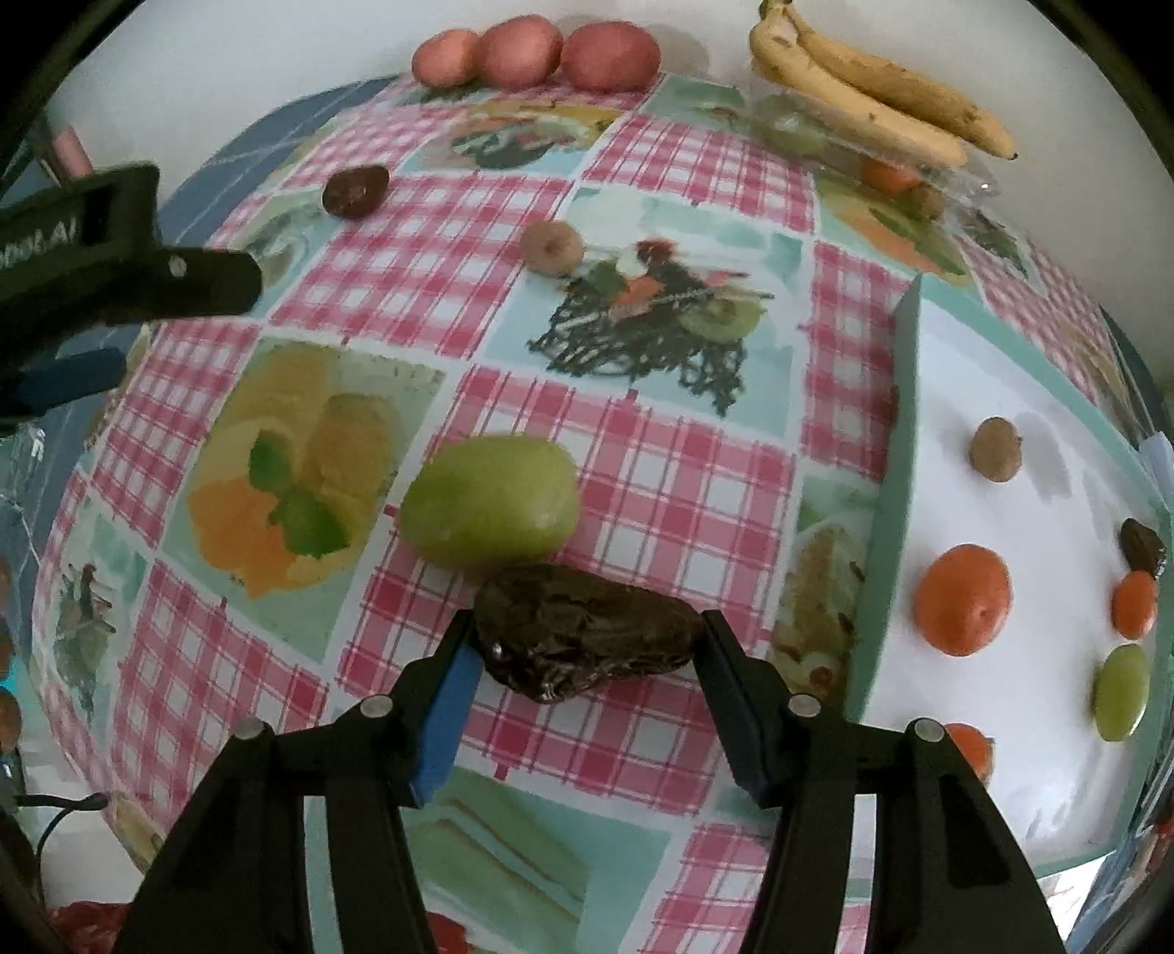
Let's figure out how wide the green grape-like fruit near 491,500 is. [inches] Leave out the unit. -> 1.4
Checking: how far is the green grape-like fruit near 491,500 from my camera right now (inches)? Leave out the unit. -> 4.4
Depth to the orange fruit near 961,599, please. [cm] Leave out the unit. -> 9.7
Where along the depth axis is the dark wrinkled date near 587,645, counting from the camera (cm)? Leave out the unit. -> 9.9
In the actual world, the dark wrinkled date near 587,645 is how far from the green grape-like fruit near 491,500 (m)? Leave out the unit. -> 0.043
